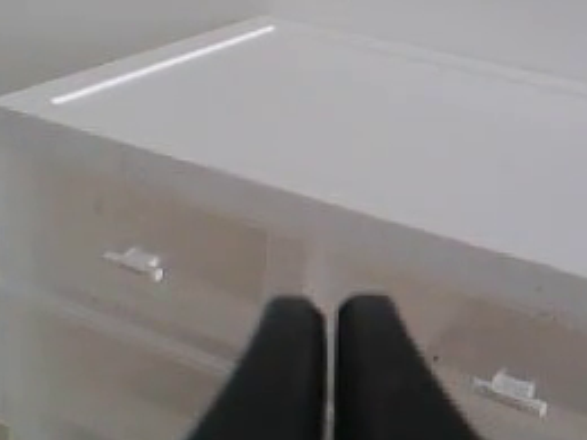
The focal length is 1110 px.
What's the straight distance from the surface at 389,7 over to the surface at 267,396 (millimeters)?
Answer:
592
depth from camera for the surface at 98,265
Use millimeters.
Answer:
529
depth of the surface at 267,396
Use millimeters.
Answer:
96
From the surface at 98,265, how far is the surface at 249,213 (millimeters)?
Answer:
97
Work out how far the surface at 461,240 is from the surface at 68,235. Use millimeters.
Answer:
200
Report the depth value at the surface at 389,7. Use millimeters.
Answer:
667
